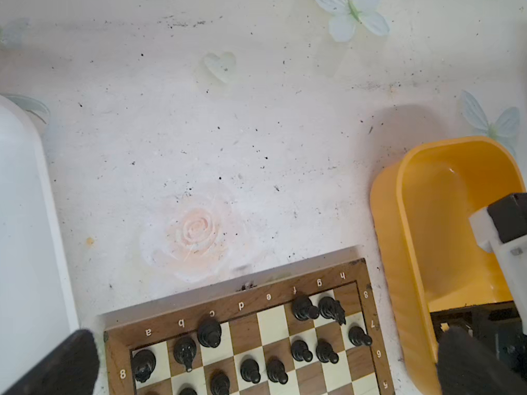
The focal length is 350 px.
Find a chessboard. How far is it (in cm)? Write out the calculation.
Position in the image: (253, 385)
Edge pixels: (110, 393), (388, 366)
Size in the image = √((388 - 110)² + (393 - 366)²) = 279 px
Real size ≈ 24.2 cm
Distance = focal length × real size / size in the image = 350 × 24.2 / 279 = 30.4 cm
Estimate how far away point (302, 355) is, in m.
0.302
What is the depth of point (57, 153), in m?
0.300
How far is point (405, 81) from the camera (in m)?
0.439
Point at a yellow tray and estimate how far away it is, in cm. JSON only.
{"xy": [451, 176], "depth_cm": 42.2}
